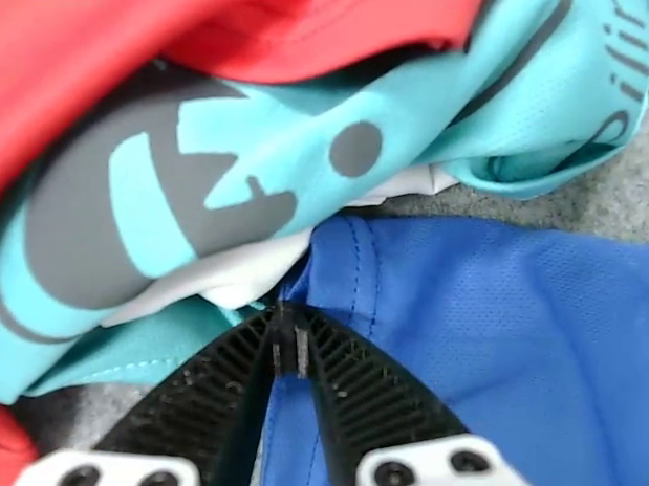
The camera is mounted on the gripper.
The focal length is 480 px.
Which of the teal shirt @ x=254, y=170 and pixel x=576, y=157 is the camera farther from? pixel x=576, y=157
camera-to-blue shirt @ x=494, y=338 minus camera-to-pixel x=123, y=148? 1.9in
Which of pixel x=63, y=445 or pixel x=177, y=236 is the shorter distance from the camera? pixel x=177, y=236
